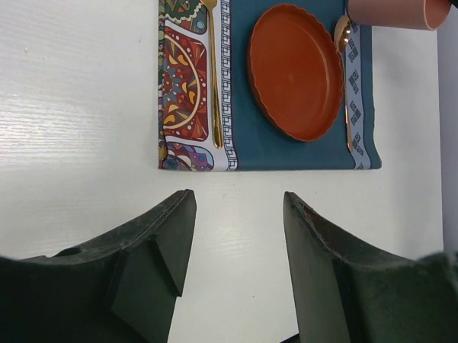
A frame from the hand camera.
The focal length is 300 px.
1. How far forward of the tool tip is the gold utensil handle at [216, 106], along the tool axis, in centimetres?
16.5
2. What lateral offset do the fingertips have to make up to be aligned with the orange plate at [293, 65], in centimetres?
right by 6.4
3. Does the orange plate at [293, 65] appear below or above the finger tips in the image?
Above.
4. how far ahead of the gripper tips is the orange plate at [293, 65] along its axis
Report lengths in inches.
10.8
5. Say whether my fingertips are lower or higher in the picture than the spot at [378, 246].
Higher.
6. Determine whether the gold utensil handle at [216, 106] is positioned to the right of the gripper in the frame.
No.
